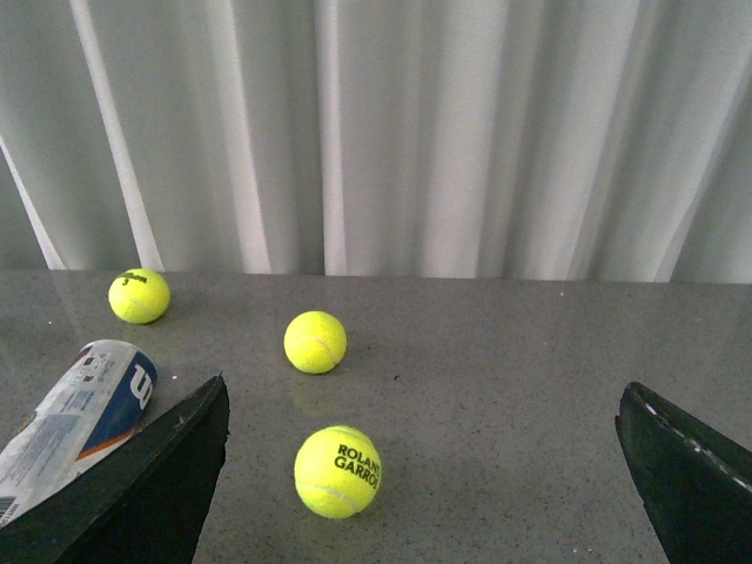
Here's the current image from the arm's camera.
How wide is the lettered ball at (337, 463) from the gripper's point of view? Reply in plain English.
roughly 6.6 centimeters

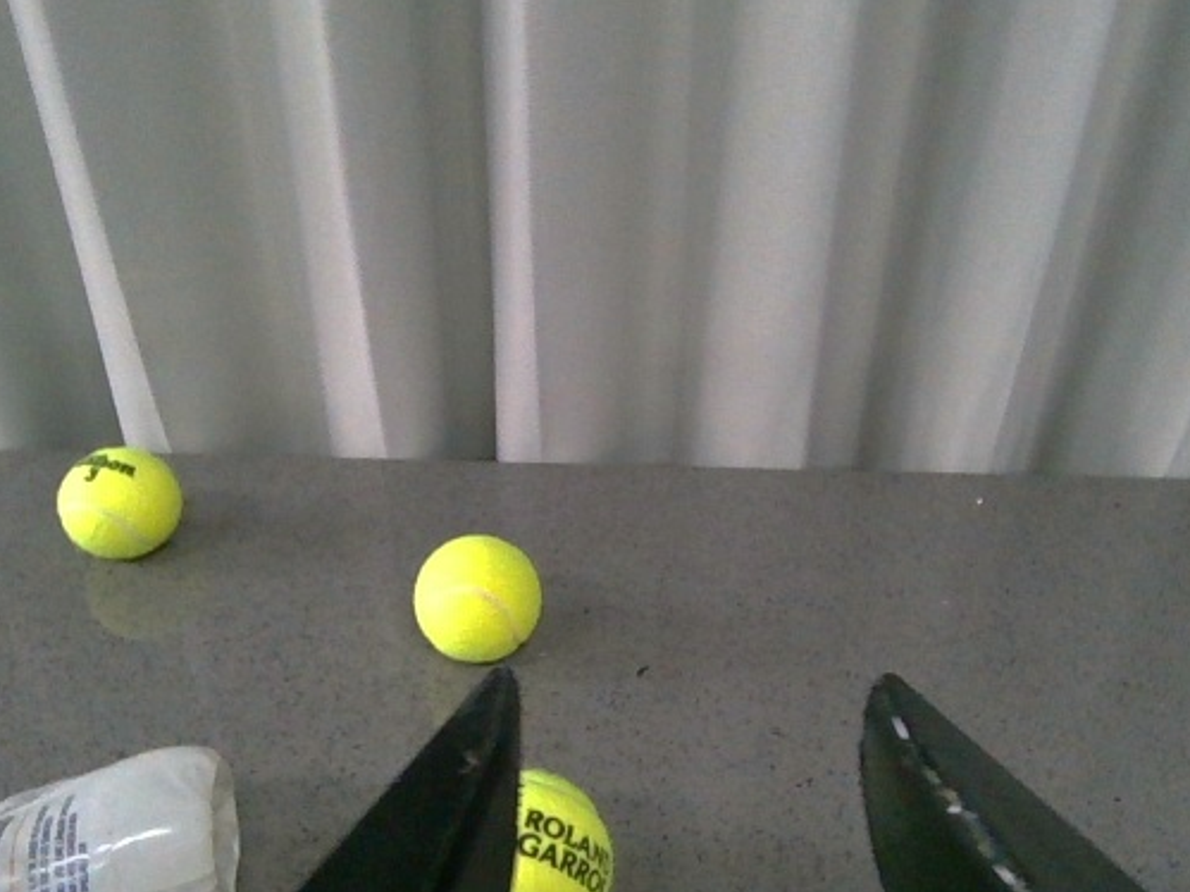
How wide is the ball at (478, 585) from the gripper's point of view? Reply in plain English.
roughly 6.6 centimeters

